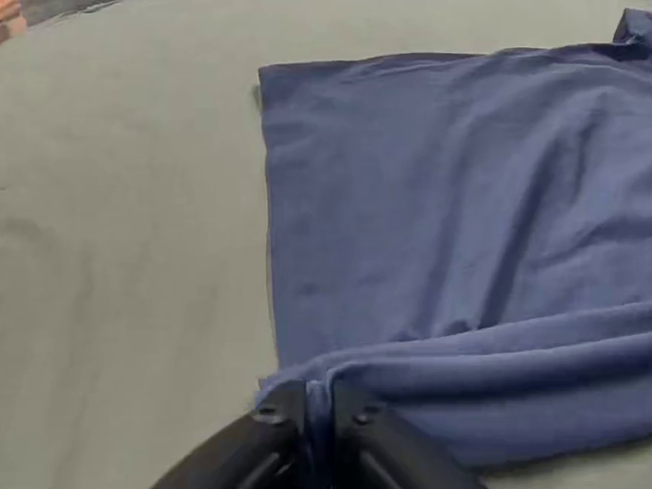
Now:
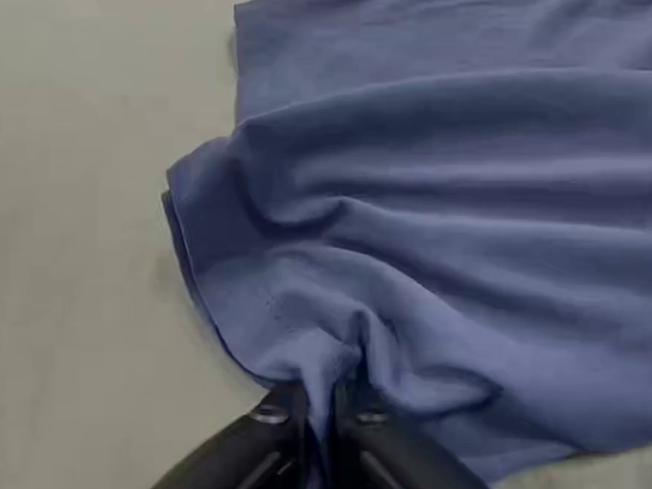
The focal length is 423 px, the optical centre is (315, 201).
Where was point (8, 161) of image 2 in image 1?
[95, 156]
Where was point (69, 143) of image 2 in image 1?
[148, 145]
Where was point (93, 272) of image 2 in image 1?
[179, 208]
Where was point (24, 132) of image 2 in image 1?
[105, 140]
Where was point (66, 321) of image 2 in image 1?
[161, 233]
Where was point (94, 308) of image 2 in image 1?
[181, 225]
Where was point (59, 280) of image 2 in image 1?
[153, 214]
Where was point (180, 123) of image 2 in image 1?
[230, 135]
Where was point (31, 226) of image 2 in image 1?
[125, 189]
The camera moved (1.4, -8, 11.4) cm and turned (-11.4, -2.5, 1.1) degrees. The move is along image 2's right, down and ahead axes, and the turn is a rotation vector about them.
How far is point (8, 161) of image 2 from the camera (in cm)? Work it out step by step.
Match in image 1: (95, 156)
Lens distortion: too large to triangulate
Estimated depth ≈ 22.9 cm
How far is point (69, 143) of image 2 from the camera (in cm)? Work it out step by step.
Match in image 1: (148, 145)
Lens distortion: too large to triangulate
Estimated depth ≈ 22.5 cm
